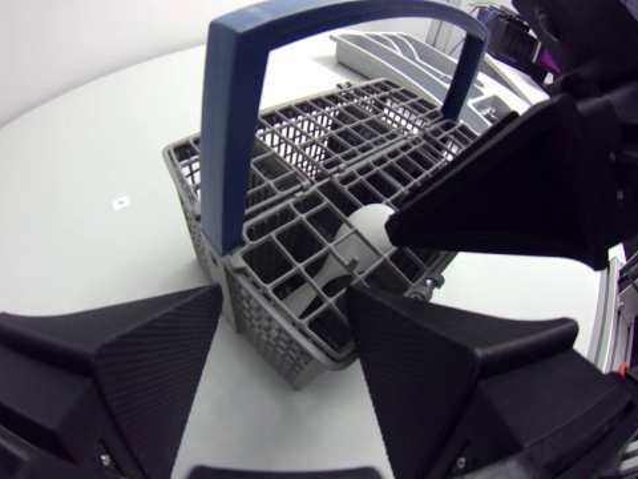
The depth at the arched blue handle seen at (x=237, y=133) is 7.8 centimeters.
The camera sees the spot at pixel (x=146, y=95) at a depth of 38.0 centimeters.
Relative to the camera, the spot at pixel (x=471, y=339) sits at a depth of 5.1 centimeters.
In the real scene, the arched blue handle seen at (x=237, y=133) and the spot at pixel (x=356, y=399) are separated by 20.2 centimeters, point to point.
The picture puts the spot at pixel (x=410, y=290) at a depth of 12.3 centimeters.
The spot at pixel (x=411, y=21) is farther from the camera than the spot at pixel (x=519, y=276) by 66.2 centimeters.
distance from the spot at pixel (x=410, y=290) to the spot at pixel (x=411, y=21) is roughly 128.1 centimeters
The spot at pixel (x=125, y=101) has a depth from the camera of 36.3 centimeters.
